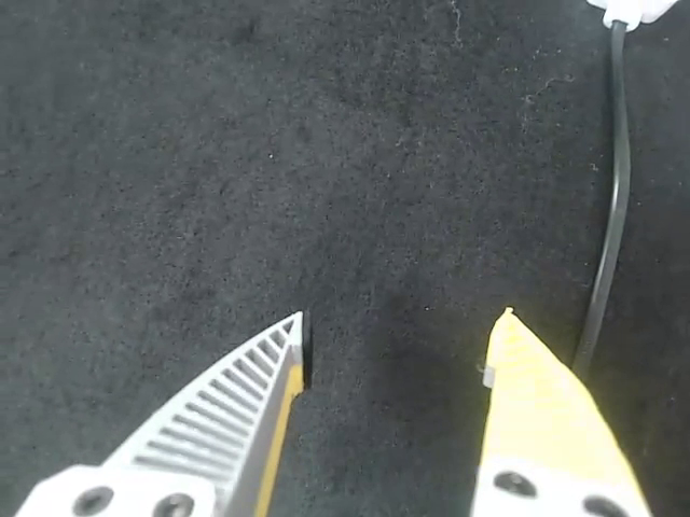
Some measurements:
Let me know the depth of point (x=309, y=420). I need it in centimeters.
16.0 centimeters
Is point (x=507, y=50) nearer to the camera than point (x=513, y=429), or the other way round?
point (x=513, y=429)
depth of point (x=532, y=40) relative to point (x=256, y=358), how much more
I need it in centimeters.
6.5 centimeters
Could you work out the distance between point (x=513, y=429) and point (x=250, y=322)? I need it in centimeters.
9.9 centimeters
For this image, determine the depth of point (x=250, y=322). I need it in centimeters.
16.4 centimeters
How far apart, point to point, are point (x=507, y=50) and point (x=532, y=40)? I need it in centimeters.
1.0 centimeters
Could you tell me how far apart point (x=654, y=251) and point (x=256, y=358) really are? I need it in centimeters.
13.9 centimeters
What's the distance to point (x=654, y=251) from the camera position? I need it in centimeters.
16.5 centimeters
